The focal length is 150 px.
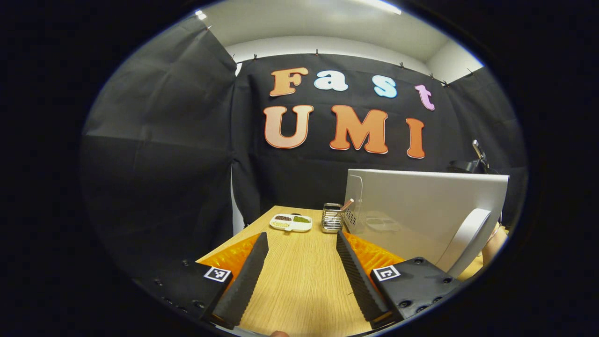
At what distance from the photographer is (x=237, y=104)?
3.015ft

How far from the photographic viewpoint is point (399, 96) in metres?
0.793

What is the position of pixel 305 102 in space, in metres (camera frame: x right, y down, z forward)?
(0.050, -0.512, 0.885)

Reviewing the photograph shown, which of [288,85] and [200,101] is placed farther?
[288,85]

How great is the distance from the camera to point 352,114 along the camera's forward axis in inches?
33.24

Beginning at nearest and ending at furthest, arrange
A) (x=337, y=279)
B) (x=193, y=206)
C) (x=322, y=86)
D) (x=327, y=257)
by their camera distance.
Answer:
(x=337, y=279) → (x=327, y=257) → (x=193, y=206) → (x=322, y=86)

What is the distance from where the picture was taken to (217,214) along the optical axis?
0.774 metres

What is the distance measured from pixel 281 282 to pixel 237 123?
102.2 cm

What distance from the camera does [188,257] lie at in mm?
479

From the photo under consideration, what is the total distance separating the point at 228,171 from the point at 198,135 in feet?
1.124

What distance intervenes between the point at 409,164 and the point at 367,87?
2.244 ft

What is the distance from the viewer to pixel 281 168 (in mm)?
931

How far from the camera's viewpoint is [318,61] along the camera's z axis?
893mm

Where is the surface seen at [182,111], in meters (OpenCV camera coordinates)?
(-0.538, -0.314, 0.486)

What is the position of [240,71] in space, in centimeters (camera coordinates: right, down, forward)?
(-48.8, -96.3, 93.4)

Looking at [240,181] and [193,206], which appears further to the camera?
[240,181]

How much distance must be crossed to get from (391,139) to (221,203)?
3.841 feet

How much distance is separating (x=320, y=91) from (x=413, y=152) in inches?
31.25

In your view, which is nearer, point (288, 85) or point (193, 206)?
point (193, 206)

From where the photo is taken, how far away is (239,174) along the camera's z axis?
96.1cm

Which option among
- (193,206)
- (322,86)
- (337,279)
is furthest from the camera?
(322,86)

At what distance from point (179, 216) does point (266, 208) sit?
0.618 metres

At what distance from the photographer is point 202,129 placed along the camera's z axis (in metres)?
0.646
